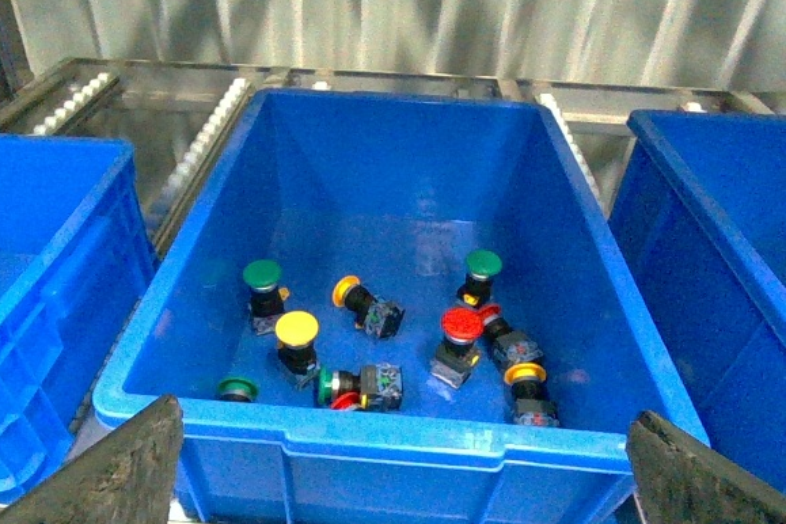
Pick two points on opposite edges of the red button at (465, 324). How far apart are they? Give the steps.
True span ≈ 3.9 cm
Endpoints: (441, 324), (482, 324)
Span in the image = 482 - 441 = 41 px
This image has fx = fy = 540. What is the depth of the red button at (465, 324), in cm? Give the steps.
Distance from the camera = focal length · true span / span in the image = 540 · 3.9 / 41 = 51.4 cm
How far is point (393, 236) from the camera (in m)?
0.751
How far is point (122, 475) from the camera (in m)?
0.078
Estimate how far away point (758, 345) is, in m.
0.405
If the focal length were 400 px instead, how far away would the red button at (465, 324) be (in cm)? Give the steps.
Distance from the camera = focal length · true span / span in the image = 400 · 3.9 / 41 = 38.0 cm
